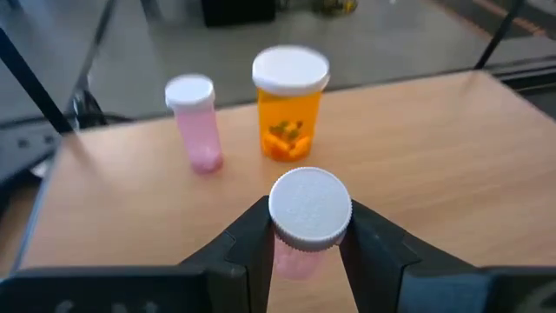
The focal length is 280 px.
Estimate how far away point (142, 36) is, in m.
2.214
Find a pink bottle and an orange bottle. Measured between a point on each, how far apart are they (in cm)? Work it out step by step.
Pink bottle: pixel (193, 122), depth ≈ 16.0 cm
Orange bottle: pixel (289, 104), depth ≈ 16.2 cm
Difference across the image ≈ 5.6 cm
Depth difference = 16.2 - 16.0 = 0.2 cm
Total distance = √(difference across the image² + depth difference²) = √(5.6² + 0.2²) = 5.6 cm
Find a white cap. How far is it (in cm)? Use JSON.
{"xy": [309, 205], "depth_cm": 8.7}
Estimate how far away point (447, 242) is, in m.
0.166
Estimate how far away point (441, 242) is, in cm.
16.6
